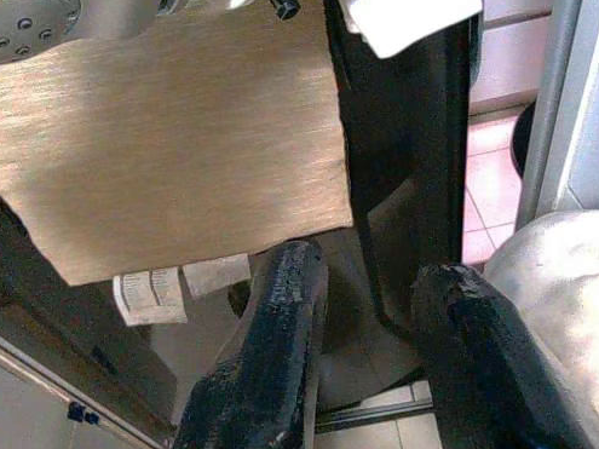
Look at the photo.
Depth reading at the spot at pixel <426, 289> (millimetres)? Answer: 91
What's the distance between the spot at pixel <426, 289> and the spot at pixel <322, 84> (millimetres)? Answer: 311
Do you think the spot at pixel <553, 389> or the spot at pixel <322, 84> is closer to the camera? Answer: spot at pixel <553, 389>
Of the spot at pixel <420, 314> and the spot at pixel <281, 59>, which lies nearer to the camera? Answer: spot at pixel <420, 314>
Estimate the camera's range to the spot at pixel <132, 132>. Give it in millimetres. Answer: 392
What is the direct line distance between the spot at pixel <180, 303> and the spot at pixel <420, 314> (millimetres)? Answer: 453
